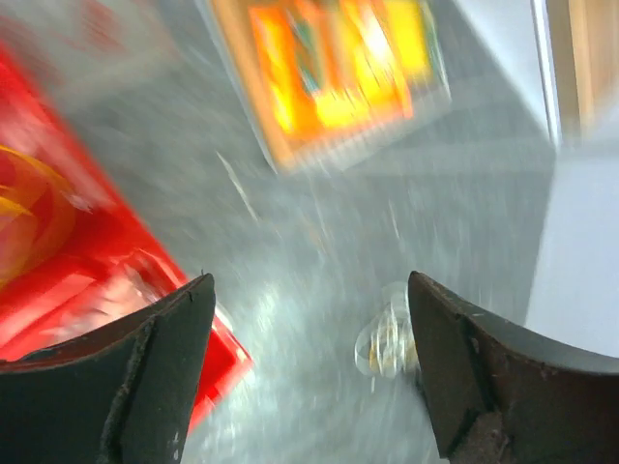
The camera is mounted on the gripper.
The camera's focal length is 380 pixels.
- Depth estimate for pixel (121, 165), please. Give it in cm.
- Approximately 28 centimetres
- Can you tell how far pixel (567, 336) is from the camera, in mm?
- Approximately 770 millimetres
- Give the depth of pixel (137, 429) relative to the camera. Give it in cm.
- Approximately 8 centimetres
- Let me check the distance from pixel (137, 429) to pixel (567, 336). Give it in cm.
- Approximately 90 centimetres
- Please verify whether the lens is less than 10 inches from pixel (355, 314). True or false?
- False
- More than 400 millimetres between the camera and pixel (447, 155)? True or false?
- True
